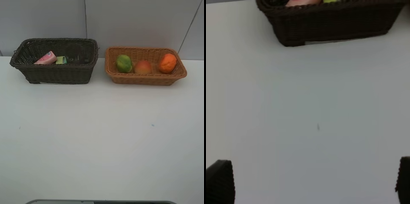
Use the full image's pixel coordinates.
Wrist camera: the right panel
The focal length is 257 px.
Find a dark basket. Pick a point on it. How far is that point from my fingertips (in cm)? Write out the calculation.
Where the fingertips would meet: at (315, 166), depth ≈ 12.4 cm
Dark basket: at (332, 25), depth ≈ 49.5 cm
Forward = object depth - fingertip depth = 49.5 - 12.4 = 37.1 cm
Right of the fingertips ≈ 4.2 cm
Down from the fingertips ≈ -17.9 cm
Total distance = √(forward² + right² + down²) = √(37.1² + 4.2² + (-17.9)²) = 41.4 cm
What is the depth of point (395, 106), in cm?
44.3
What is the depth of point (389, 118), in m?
0.43
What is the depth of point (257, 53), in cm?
51.6
